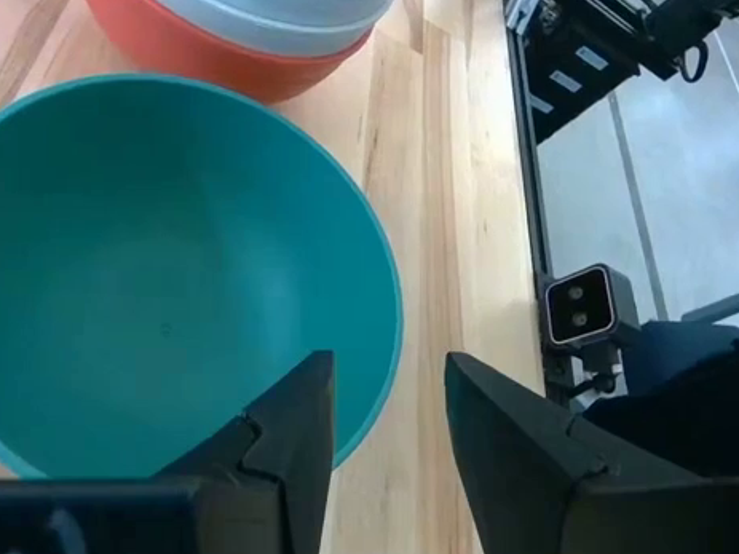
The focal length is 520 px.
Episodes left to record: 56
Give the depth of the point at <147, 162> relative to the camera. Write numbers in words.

twenty centimetres

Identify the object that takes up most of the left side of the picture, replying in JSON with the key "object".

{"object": "teal bowl"}

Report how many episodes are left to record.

There are 56 episodes left to record.

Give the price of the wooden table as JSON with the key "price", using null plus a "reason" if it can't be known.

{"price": null, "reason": "The photo can't show what the table cost."}

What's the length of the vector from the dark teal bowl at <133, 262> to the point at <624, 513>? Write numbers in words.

twenty-one centimetres

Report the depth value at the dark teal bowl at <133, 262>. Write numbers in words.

twenty-one centimetres

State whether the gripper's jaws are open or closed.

The gripper's jaws are open.

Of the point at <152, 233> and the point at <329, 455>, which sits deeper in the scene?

the point at <152, 233>

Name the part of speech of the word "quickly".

An adverb

